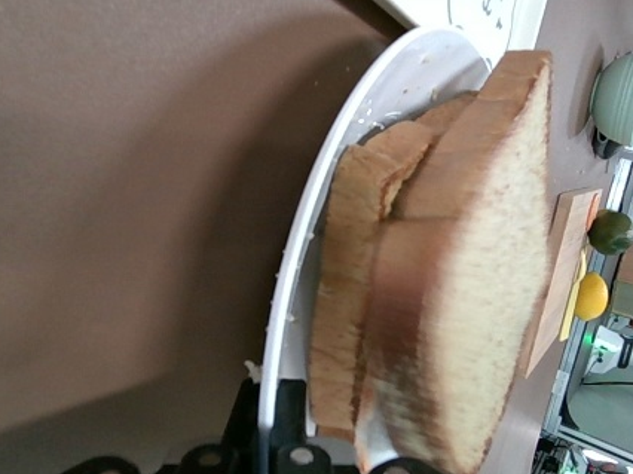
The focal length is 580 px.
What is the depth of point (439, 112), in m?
0.195
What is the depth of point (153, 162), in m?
0.137
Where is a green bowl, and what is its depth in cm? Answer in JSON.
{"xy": [620, 98], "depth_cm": 69.4}
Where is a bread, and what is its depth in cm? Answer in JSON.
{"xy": [461, 263], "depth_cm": 15.8}
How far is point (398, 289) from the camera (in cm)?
15.4
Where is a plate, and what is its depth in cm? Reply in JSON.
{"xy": [431, 63], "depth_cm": 19.6}
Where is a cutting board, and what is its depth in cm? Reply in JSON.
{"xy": [577, 204], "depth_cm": 73.8}
